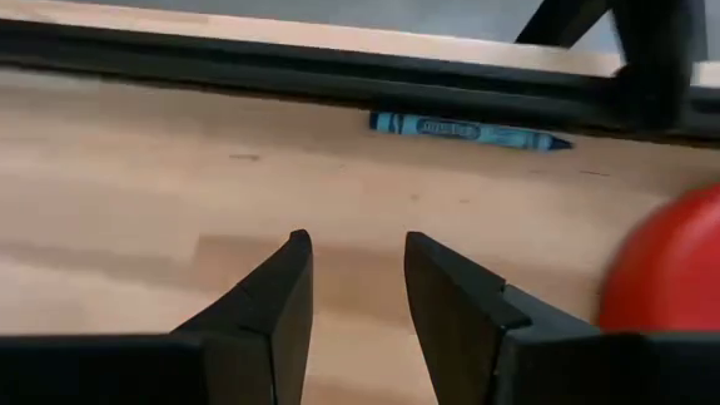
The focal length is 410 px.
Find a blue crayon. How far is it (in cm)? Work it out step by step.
Position in the image: (392, 123)
Opposite edges: (369, 120), (571, 144)
Span in the image = sqrt((571 - 369)**2 + (144 - 120)**2) = 203 px
Physical span ~ 9.4 cm
Depth = focal length * physical span / span in the image = 410 * 9.4 / 203 = 19.0 cm
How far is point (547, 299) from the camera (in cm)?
17.4
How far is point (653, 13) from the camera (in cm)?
15.7
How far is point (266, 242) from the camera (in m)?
0.188
